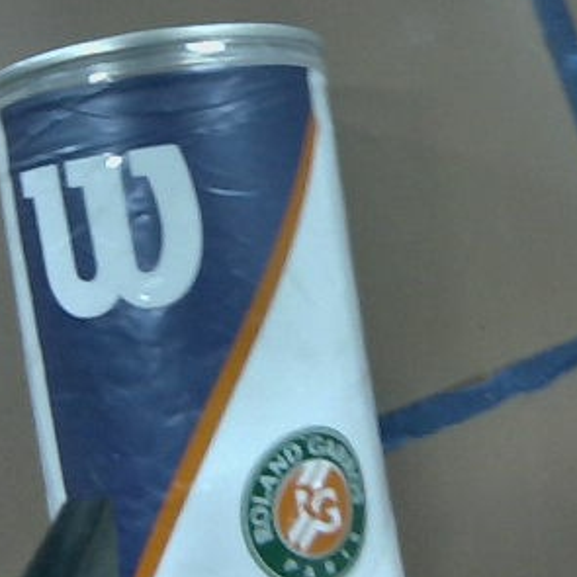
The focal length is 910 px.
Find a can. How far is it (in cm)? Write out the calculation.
Location: (184, 364)
Endpoints: (28, 372), (362, 334)
Size in the image = √((362 - 28)² + (372 - 334)²) = 336 px
Physical size ≈ 6.8 cm
Distance = focal length · physical size / size in the image = 910 · 6.8 / 336 = 18.4 cm
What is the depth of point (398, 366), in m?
0.247
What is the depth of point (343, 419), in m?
0.185
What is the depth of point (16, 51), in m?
0.241
